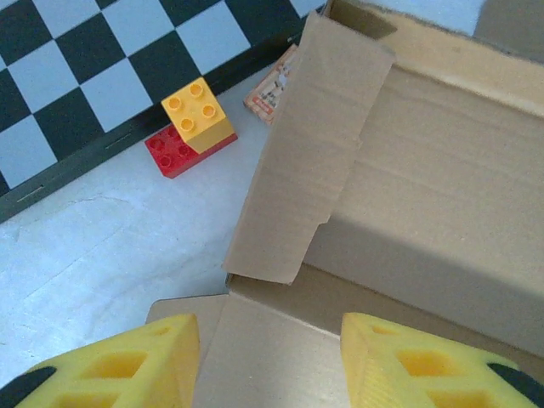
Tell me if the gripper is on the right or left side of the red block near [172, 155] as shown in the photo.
right
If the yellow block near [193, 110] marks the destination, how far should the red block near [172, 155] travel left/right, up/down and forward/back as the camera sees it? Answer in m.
0.024 right, 0.023 up and 0.039 back
